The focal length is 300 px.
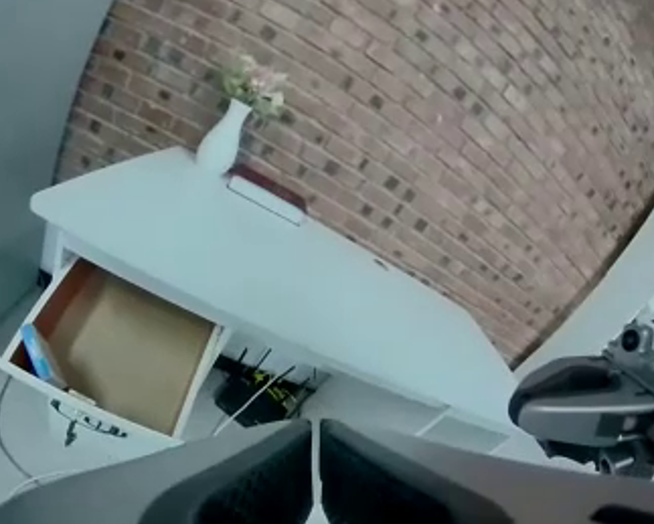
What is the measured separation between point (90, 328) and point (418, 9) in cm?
121.9

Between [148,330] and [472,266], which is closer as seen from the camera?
[148,330]

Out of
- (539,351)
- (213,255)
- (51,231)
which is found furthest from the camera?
(539,351)

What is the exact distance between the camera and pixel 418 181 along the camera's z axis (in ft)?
3.430

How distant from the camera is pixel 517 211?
112.5cm

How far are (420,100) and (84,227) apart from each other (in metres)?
0.973

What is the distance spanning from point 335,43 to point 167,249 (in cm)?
79.1

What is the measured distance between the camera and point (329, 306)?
24.46 inches

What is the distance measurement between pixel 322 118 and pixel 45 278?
126.1 centimetres

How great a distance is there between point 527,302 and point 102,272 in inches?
65.74

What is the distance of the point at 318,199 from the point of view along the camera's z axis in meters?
1.043

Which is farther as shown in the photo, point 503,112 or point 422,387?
point 503,112

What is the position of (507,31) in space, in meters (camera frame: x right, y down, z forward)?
(0.606, -0.783, 0.823)

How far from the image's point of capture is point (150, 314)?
1.964ft

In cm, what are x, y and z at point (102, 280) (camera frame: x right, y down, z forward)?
(-48.3, 3.5, 57.2)

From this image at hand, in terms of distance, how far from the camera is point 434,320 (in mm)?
933

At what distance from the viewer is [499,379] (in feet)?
2.829

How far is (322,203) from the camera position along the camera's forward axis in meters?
1.053

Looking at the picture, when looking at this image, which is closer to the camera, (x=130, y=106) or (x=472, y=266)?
(x=130, y=106)

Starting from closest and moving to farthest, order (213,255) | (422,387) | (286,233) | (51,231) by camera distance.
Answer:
(213,255) < (422,387) < (286,233) < (51,231)

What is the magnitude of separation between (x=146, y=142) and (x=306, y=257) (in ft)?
2.230

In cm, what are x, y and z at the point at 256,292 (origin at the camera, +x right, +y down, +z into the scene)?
(-12.0, 5.1, 51.0)

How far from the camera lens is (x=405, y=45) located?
0.840 metres
